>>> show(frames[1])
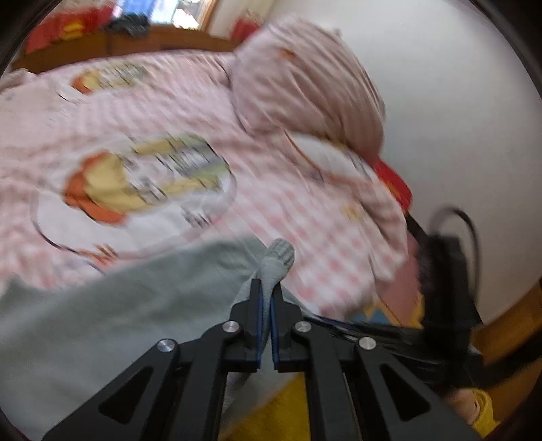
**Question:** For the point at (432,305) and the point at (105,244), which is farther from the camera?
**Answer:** In this photo, of the point at (432,305) and the point at (105,244), the more distant one is the point at (105,244).

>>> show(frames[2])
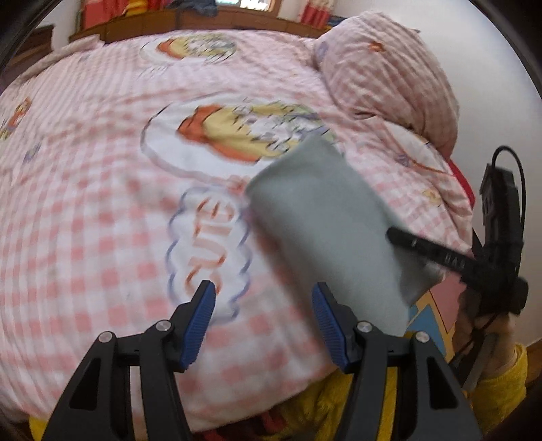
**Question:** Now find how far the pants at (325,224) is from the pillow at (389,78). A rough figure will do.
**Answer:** The distance separating the pillow at (389,78) and the pants at (325,224) is roughly 0.49 m.

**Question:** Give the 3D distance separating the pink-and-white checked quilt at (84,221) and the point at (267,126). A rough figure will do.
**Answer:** As the crow flies, the pink-and-white checked quilt at (84,221) to the point at (267,126) is 0.30 m.

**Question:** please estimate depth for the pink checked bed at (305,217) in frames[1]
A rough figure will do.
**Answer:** The camera is separated from the pink checked bed at (305,217) in frames[1] by 0.33 m.

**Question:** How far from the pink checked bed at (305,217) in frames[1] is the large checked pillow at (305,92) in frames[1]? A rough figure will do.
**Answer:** Straight-line distance, the large checked pillow at (305,92) in frames[1] to the pink checked bed at (305,217) in frames[1]: 0.32 m.

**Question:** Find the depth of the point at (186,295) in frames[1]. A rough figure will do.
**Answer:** The camera sees the point at (186,295) in frames[1] at a depth of 0.17 m.

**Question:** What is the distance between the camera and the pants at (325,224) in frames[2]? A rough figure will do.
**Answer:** The depth of the pants at (325,224) in frames[2] is 0.18 m.

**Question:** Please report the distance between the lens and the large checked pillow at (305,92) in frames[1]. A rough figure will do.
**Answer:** The photo places the large checked pillow at (305,92) in frames[1] at a depth of 0.40 m.

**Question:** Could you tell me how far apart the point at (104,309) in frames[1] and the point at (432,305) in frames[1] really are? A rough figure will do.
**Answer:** The real-world distance between the point at (104,309) in frames[1] and the point at (432,305) in frames[1] is approximately 0.26 m.

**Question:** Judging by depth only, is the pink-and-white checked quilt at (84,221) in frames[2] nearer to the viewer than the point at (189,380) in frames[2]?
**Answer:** no

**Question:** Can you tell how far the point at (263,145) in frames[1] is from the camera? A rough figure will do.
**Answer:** The point at (263,145) in frames[1] appears at a camera distance of 0.42 m.

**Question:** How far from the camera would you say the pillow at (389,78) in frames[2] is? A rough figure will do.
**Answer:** The range from the camera to the pillow at (389,78) in frames[2] is 0.34 m.

